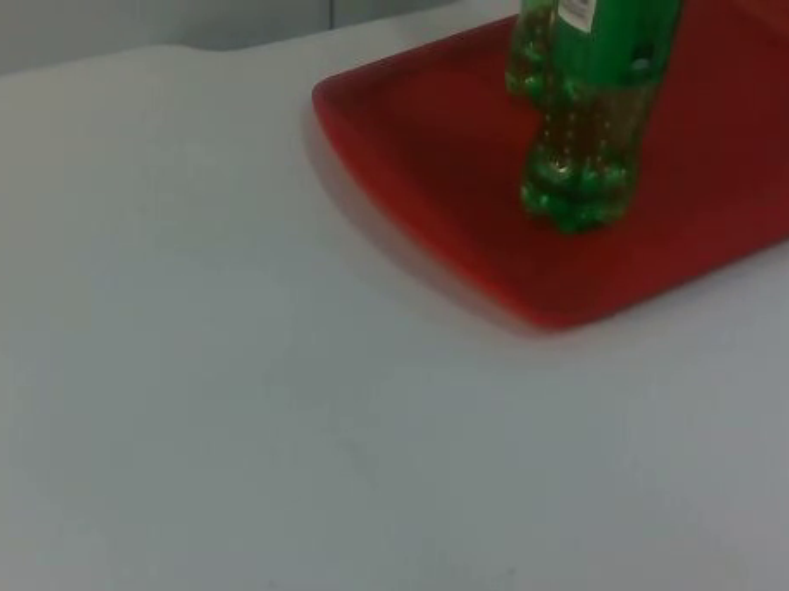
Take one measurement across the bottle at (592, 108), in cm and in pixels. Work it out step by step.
True span ~ 5.3 cm
Edge pixels: (545, 98), (646, 120)
Span in pixels = sqrt((646 - 545)**2 + (120 - 98)**2) = 103 px
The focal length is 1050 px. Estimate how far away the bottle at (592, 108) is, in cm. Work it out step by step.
Depth = focal length * true span / span in pixels = 1050 * 5.3 / 103 = 54.0 cm
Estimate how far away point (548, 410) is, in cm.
51.6
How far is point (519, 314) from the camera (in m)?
0.544
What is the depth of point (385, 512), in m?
0.480
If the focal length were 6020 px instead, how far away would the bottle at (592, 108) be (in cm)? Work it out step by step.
Depth = focal length * true span / span in pixels = 6020 * 5.3 / 103 = 309.8 cm
